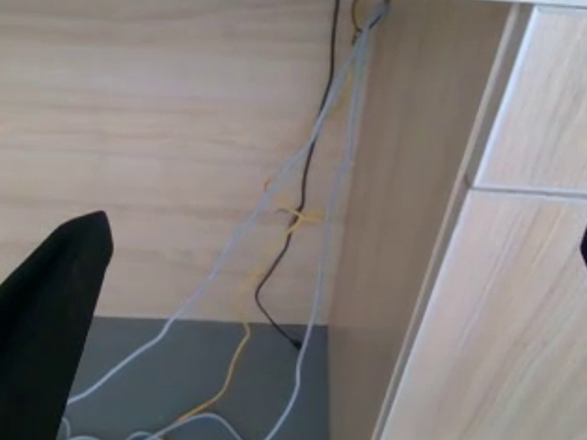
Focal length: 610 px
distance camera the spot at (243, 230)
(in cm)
118.2 centimeters
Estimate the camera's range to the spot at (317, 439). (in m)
1.190 meters
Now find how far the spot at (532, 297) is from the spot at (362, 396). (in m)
0.402 meters
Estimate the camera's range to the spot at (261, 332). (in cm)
134.7 centimeters
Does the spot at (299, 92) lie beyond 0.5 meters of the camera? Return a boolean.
true
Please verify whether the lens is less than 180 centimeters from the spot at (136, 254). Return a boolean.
true
